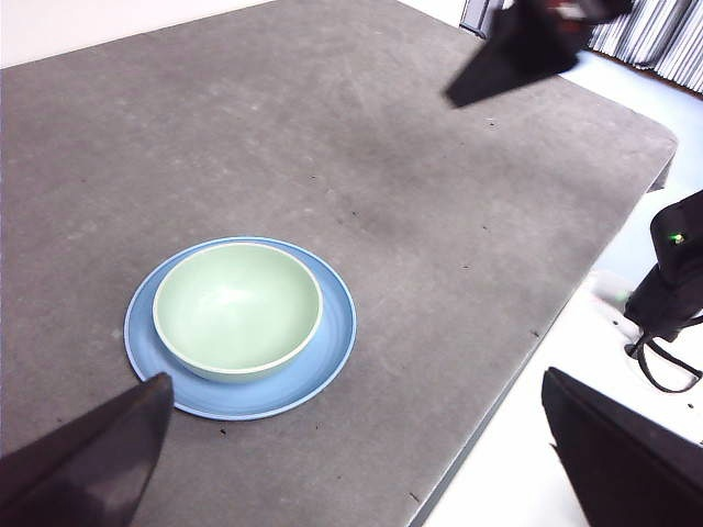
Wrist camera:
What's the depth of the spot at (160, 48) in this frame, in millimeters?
Looks like 811 millimeters.
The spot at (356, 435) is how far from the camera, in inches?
Maybe 16.4 inches.
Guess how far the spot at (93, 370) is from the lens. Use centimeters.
It's 42.2 centimeters away.
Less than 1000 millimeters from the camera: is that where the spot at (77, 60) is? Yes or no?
yes
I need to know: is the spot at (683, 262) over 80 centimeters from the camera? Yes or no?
no
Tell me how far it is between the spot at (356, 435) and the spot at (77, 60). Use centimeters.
That's roughly 69.6 centimeters.
